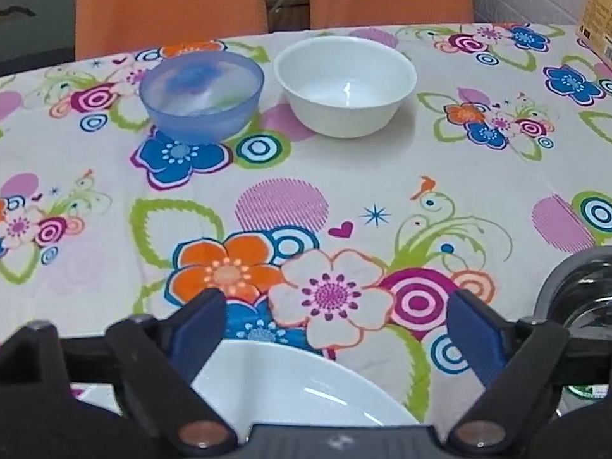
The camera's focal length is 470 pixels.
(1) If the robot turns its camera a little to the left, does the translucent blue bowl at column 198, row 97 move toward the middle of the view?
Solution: Yes.
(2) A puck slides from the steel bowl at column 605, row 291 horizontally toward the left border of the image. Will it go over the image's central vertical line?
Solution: Yes.
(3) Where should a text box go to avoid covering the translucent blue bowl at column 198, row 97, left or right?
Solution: Right.
